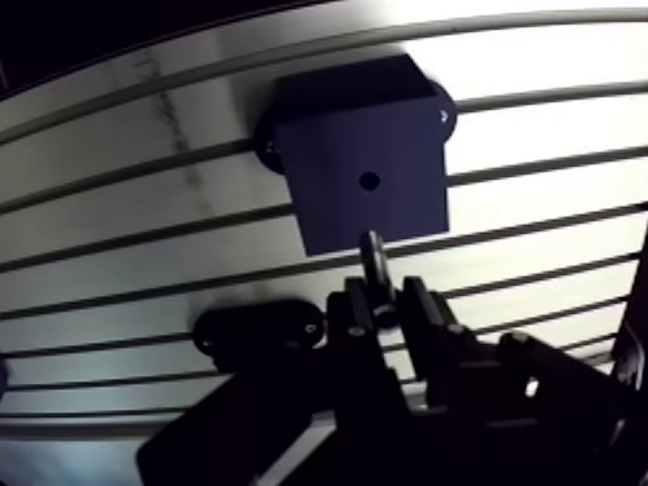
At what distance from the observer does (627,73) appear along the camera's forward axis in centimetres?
26.4

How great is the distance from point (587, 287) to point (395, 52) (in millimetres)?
259

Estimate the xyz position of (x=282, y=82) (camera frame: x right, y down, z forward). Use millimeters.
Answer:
(-22, -87, 258)

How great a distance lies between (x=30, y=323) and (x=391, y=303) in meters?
0.35

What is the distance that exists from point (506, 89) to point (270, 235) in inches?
7.04

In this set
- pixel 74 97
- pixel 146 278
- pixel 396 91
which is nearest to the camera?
pixel 396 91

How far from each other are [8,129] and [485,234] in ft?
1.11

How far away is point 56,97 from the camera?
10.24 inches

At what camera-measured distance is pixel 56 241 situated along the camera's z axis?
0.32m

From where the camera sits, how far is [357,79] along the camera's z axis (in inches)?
9.40

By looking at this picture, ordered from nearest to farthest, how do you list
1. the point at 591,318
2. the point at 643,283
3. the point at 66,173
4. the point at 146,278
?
1. the point at 66,173
2. the point at 146,278
3. the point at 591,318
4. the point at 643,283

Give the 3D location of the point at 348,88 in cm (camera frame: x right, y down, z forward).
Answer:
(1.2, -7.4, 23.0)

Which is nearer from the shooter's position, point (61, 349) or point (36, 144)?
point (36, 144)

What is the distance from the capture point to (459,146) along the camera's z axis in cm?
29.6

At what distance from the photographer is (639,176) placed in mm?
312

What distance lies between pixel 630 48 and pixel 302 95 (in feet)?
0.70

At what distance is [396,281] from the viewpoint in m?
0.36

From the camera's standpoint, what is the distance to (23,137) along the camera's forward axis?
10.79 inches

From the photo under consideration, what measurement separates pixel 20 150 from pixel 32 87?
0.05 meters

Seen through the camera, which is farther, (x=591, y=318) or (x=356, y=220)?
(x=591, y=318)

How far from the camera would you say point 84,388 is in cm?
43.0

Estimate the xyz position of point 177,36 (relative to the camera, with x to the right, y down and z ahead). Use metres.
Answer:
(-0.079, -0.115, 0.249)

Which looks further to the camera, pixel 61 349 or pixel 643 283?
pixel 643 283
